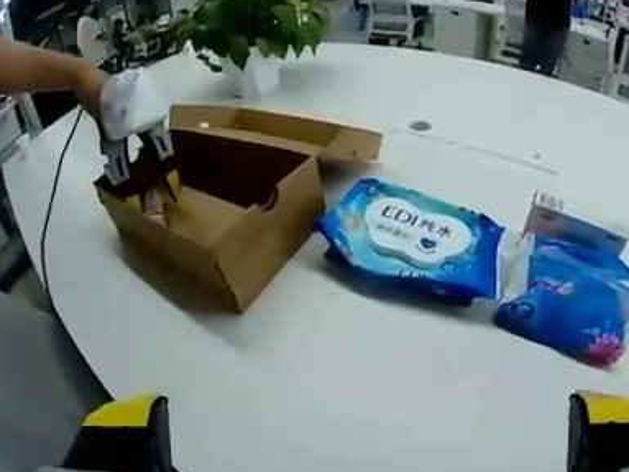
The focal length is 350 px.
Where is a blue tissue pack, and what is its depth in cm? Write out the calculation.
Location: (393, 234)
Endpoints: (326, 213), (497, 266)
Apparent span = sqrt((497 - 326)^2 + (266 - 213)^2) = 179 px
Physical span: about 17.4 cm
Depth = focal length * physical span / apparent span = 350 * 17.4 / 179 = 34.0 cm
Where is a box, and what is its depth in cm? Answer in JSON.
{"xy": [232, 176], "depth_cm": 43.8}
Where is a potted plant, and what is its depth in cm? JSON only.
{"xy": [243, 28], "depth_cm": 60.4}
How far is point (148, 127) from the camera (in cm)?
31.1
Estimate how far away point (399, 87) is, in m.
0.738
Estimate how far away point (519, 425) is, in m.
0.232
